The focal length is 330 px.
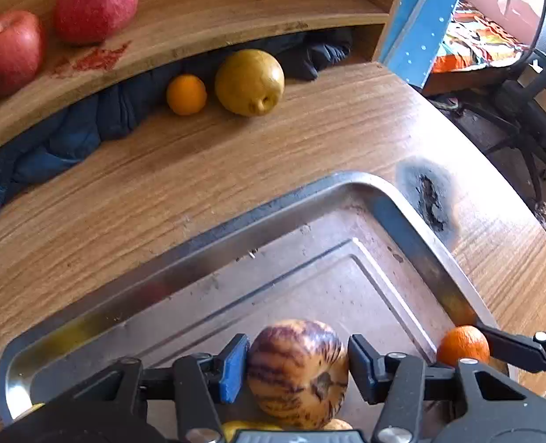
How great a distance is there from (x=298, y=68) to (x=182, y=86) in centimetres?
11.6

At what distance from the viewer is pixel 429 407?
0.160 metres

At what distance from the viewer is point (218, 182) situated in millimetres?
232

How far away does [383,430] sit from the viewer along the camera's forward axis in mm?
54

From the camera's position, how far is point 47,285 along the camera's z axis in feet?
0.592

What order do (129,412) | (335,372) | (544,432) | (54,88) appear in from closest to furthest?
(544,432) → (129,412) → (335,372) → (54,88)

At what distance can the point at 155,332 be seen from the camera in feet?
0.566

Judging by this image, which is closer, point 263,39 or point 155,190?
point 155,190

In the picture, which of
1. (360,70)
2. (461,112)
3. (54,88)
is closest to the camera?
(54,88)

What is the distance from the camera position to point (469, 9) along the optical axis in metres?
1.631

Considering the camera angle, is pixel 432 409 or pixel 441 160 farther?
pixel 441 160

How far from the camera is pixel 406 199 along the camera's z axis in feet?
0.784

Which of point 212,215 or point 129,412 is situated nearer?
point 129,412

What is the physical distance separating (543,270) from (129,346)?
1.090ft

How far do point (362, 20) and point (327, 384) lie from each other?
321 millimetres

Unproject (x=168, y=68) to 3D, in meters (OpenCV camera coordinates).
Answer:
(-0.085, -0.125, 0.235)

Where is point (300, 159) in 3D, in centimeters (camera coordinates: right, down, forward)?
(2.1, -4.8, 24.9)

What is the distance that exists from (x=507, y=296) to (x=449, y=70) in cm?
127.2

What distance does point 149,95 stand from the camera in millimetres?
241

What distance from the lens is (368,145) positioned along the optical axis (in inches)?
10.44

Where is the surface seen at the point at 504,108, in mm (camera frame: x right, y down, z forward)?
(1107, -599, 1246)

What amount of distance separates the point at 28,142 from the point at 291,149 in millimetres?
210

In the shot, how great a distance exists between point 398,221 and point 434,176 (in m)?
0.076
